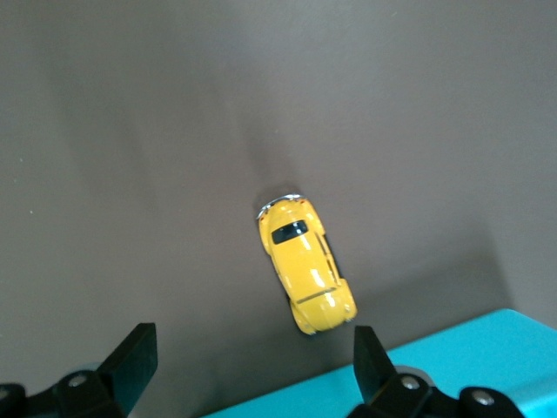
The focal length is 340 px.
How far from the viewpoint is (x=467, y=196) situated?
25.7 cm

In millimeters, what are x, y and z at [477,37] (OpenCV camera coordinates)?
(143, -126, 243)

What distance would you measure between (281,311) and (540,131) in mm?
241

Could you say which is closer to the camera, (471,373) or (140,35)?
(471,373)

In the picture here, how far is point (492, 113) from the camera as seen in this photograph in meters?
0.25

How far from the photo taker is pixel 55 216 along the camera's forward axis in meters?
0.27

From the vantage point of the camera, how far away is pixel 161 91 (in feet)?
0.84

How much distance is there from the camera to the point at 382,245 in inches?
10.42

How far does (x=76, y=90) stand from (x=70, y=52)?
0.091 ft

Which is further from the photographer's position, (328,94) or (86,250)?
(86,250)

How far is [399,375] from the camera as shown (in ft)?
0.36

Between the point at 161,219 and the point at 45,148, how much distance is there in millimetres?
107

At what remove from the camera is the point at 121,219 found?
0.883 feet

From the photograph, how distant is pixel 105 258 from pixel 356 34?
0.858 feet

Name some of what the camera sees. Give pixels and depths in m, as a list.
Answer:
- bin (471, 348): 0.231 m
- car (307, 265): 0.237 m

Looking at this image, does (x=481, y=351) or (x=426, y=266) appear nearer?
(x=481, y=351)

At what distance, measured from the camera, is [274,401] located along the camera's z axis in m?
0.26

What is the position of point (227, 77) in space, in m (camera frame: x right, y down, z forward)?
(-0.040, -0.100, 0.253)
